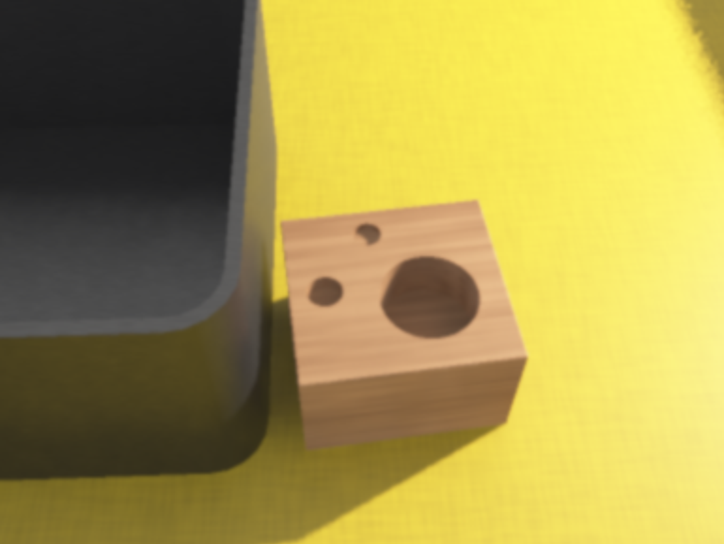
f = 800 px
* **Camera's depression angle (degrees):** 53
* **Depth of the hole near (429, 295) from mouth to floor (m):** 0.03
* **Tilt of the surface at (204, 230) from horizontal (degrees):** 0
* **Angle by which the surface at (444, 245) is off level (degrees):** 0
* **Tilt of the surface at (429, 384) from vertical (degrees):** 0
